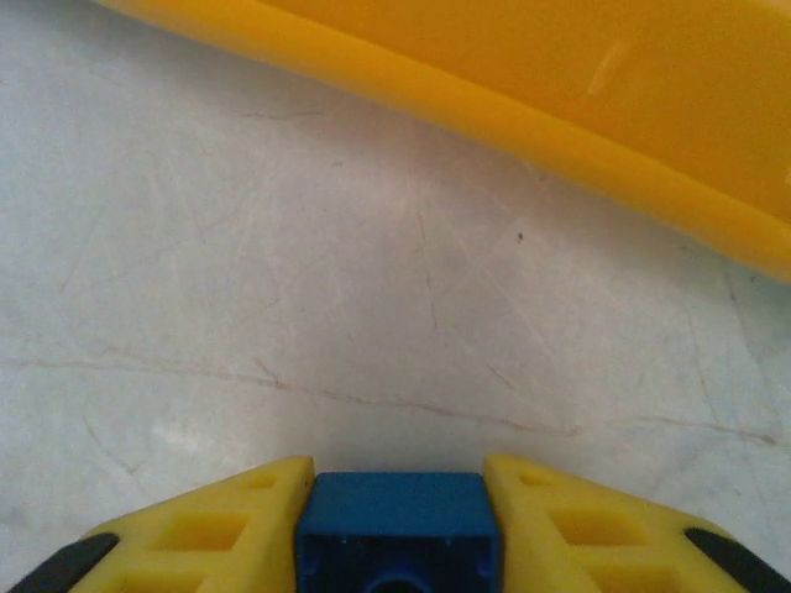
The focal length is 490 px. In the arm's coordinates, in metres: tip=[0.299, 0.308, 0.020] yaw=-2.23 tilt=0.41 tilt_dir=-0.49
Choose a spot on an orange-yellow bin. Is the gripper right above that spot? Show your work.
Orange-yellow bin: pixel (655, 101)
Spot straight below the gripper: (397, 481)
Gap right in the picture ~ 0.030 m
Gap up in the picture ~ 0.057 m
Picture right, in the arm's axes = (cos(yaw), sin(yaw)) = (cos(-2.23), sin(-2.23)) = (-0.612, -0.790)
Picture up, in the arm's axes = (-sin(yaw), cos(yaw)) = (0.790, -0.612)
Move = gap right * picture right + gap up * picture up = 0.030 * (-0.612, -0.790) + 0.057 * (0.790, -0.612) = (0.027, -0.059) m
Target = tip + move = (0.299, 0.308) + (0.027, -0.059) = (0.326, 0.249) m
Length of the move = sqrt(0.027**2 + (-0.059)**2) = 0.065 m
Lined up (within 0.02 m)? 0.065 >= 0.02, so no
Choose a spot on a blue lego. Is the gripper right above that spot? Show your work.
Blue lego: pixel (375, 531)
Spot straight below the gripper: (397, 481)
Gap right in the picture ~ -0.003 m
Gap up in the picture ~ 0.000 m
Picture right, in the arm's axes = (cos(yaw), sin(yaw)) = (cos(-2.23), sin(-2.23)) = (-0.612, -0.790)
Picture up, in the arm's axes = (-sin(yaw), cos(yaw)) = (0.790, -0.612)
Move = gap right * picture right + gap up * picture up = -0.003 * (-0.612, -0.790) + 0.000 * (0.790, -0.612) = (0.002, 0.002) m
Target = tip + move = (0.299, 0.308) + (0.002, 0.002) = (0.301, 0.310) m
Length of the move = sqrt(0.002**2 + 0.002**2) = 0.003 m
Lined up (within 0.02 m)? 0.003 < 0.02, so yes
